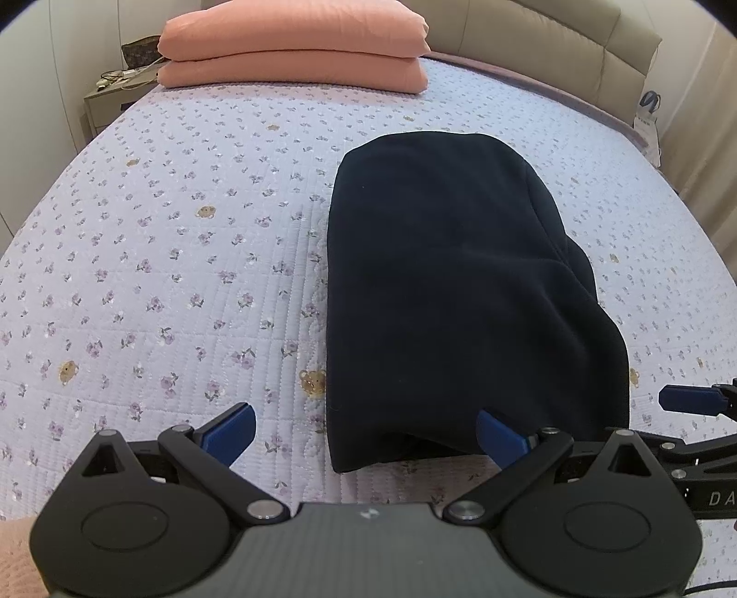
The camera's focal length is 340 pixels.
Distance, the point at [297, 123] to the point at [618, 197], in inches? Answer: About 28.3 inches.
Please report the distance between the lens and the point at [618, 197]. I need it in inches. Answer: About 24.5 inches.
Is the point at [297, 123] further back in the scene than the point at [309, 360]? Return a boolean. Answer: True
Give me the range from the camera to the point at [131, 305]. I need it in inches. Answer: About 10.7 inches.
